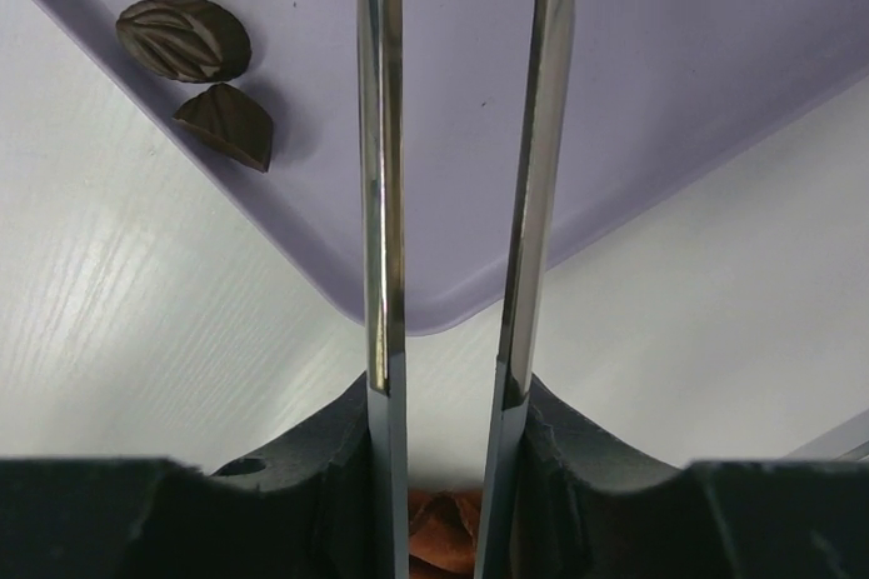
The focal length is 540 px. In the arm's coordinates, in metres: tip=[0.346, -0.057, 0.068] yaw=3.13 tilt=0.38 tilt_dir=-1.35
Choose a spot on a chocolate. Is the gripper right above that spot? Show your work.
Chocolate: at (180, 36)
Where the gripper would land: (462, 271)
Gap right in the picture ~ -0.081 m
Gap up in the picture ~ 0.078 m
Picture right, in the arm's axes = (cos(yaw), sin(yaw)) = (cos(3.13), sin(3.13)) = (-1.000, 0.012)
Picture up, in the arm's axes = (-sin(yaw), cos(yaw)) = (-0.012, -1.000)
Move = gap right * picture right + gap up * picture up = -0.081 * (-1.000, 0.012) + 0.078 * (-0.012, -1.000) = (0.080, -0.079) m
Target = tip + move = (0.346, -0.057) + (0.080, -0.079) = (0.426, -0.136) m
Length of the move = sqrt(0.080**2 + (-0.079)**2) = 0.112 m
Lined up (within 0.02 m)? 0.112 >= 0.02, so no
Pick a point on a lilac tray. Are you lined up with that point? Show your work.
Lilac tray: at (699, 71)
Where the gripper would land: (462, 271)
Gap right in the picture ~ 0.068 m
Gap up in the picture ~ 0.070 m
Picture right, in the arm's axes = (cos(yaw), sin(yaw)) = (cos(3.13), sin(3.13)) = (-1.000, 0.012)
Picture up, in the arm's axes = (-sin(yaw), cos(yaw)) = (-0.012, -1.000)
Move = gap right * picture right + gap up * picture up = 0.068 * (-1.000, 0.012) + 0.070 * (-0.012, -1.000) = (-0.069, -0.069) m
Target = tip + move = (0.346, -0.057) + (-0.069, -0.069) = (0.277, -0.126) m
Length of the move = sqrt((-0.069)**2 + (-0.069)**2) = 0.098 m
Lined up (within 0.02 m)? 0.098 >= 0.02, so no
